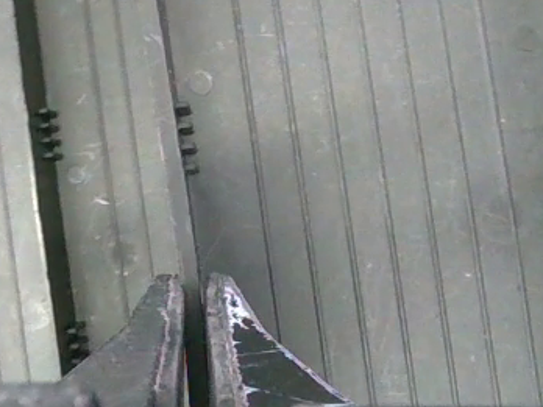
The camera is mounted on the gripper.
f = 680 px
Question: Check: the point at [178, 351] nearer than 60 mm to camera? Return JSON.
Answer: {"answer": false}

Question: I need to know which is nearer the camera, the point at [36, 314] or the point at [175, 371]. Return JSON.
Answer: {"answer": "point at [175, 371]"}

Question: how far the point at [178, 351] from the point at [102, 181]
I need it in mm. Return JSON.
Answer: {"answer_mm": 92}

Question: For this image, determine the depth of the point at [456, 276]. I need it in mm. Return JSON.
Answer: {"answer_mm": 187}

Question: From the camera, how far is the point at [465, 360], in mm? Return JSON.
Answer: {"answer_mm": 187}

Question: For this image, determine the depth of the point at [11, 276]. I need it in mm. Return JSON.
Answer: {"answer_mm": 170}

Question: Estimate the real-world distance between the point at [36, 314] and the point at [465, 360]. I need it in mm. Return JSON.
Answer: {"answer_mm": 113}

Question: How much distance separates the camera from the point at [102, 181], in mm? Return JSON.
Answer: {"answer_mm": 179}

